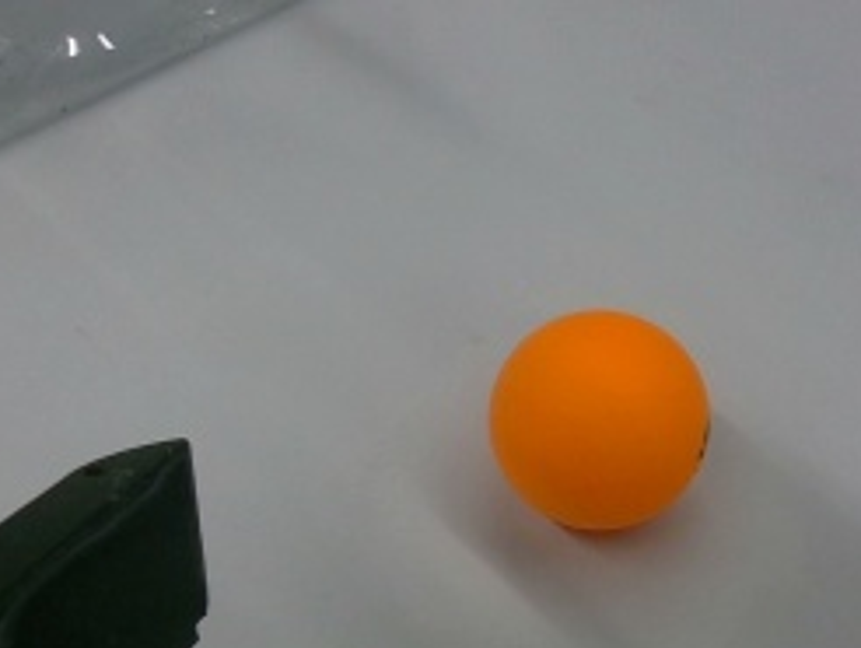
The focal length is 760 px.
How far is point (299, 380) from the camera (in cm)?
16.7
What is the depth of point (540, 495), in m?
0.13
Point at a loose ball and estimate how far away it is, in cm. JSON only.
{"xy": [600, 422], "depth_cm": 12.3}
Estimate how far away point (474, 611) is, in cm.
14.1
